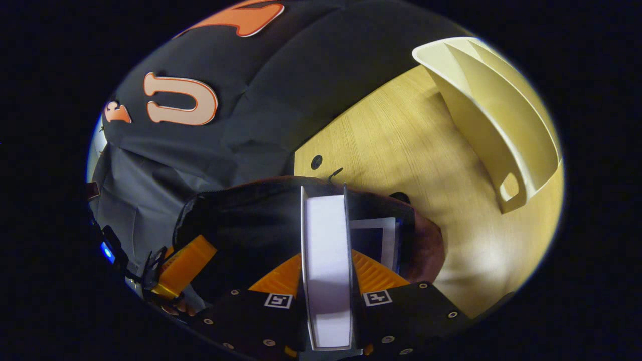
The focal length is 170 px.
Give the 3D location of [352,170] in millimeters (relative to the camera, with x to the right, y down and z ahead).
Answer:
(78, -43, 416)

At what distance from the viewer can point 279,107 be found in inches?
15.72

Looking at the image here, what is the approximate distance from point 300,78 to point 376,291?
0.438 metres

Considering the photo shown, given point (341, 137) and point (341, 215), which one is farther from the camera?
point (341, 137)

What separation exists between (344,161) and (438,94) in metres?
0.336

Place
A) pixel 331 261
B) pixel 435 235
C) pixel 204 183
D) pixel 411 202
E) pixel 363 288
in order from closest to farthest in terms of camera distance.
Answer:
pixel 363 288 < pixel 331 261 < pixel 435 235 < pixel 411 202 < pixel 204 183

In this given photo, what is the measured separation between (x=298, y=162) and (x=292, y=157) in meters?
0.077

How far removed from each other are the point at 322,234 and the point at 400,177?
0.254 m

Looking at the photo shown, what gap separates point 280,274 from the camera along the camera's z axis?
0.100m

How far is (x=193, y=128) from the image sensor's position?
40.0 cm

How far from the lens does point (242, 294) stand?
0.061 meters

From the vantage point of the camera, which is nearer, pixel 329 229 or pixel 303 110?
pixel 329 229

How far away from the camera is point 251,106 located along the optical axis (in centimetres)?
37.1

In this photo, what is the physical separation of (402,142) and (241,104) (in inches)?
16.90

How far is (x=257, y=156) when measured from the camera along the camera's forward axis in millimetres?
630

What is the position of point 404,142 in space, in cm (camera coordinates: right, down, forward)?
(17.9, -10.5, 31.3)

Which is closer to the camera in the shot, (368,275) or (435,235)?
(368,275)

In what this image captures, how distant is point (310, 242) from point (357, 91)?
0.454 m

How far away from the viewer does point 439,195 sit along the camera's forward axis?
235 mm

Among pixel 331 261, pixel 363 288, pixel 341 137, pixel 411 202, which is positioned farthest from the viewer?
pixel 341 137

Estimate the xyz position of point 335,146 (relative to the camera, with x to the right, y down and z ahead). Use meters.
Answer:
(0.040, -0.136, 0.490)

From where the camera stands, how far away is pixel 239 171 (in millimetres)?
629

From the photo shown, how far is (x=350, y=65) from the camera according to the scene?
281mm
